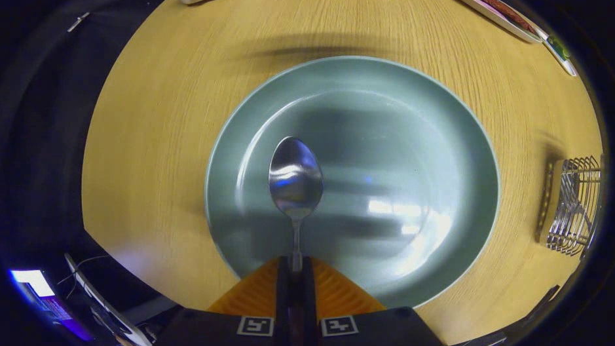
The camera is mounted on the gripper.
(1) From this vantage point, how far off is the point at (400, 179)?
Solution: Roughly 147 millimeters
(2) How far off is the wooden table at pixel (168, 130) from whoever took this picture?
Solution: Roughly 203 millimeters
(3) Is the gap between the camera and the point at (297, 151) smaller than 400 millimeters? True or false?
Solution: True
